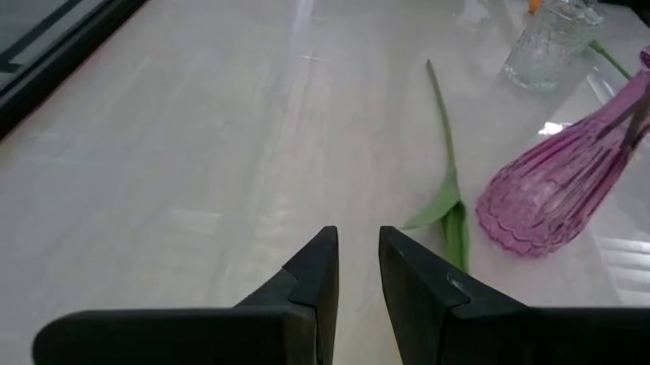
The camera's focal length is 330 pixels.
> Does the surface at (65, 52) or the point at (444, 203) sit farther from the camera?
The surface at (65, 52), it's more distant.
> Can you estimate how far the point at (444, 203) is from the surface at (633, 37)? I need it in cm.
Roughly 51.1 cm.
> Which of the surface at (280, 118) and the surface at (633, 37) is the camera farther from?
The surface at (633, 37) sits farther back.
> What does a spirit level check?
Whether a surface is level
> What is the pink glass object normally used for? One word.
Flowers
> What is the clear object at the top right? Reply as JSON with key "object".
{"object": "glass"}
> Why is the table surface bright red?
The table surface isn't red; it's a pale, whitish color.
